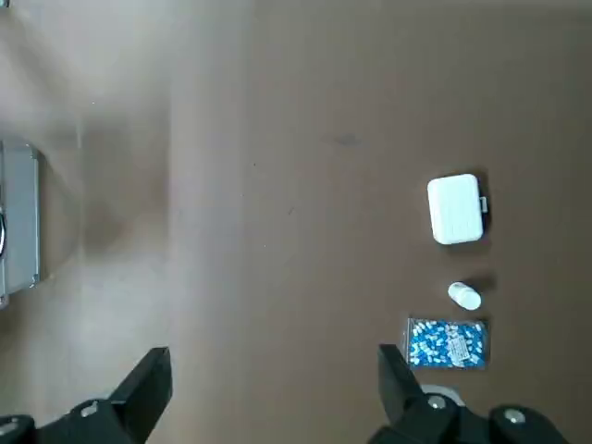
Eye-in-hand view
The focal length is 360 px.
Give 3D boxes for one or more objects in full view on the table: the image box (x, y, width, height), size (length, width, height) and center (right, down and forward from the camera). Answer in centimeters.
white round object: [448, 282, 33, 29]; [3.2, 3.2, 5.6]; [27.5, 12.0, 58.8] cm
white plastic box: [427, 174, 60, 71]; [10.7, 8.4, 3.5]; [26.2, -2.1, 58.8] cm

